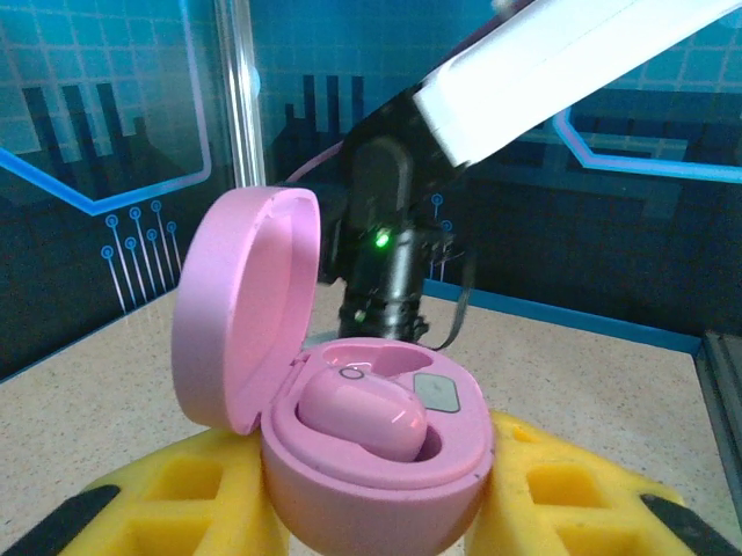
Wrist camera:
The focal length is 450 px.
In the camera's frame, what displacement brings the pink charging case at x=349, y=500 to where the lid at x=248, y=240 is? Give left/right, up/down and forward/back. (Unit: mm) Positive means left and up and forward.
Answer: [13, 34, 0]
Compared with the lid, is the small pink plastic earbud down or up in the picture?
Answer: down
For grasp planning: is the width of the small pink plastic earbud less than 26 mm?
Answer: yes
